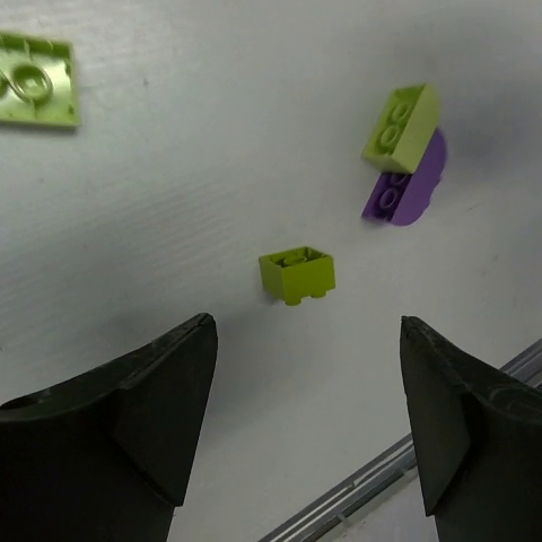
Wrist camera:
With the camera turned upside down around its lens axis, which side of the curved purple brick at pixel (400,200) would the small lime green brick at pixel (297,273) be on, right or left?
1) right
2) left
1) right

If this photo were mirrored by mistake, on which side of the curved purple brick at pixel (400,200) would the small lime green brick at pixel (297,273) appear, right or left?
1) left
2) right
2) right

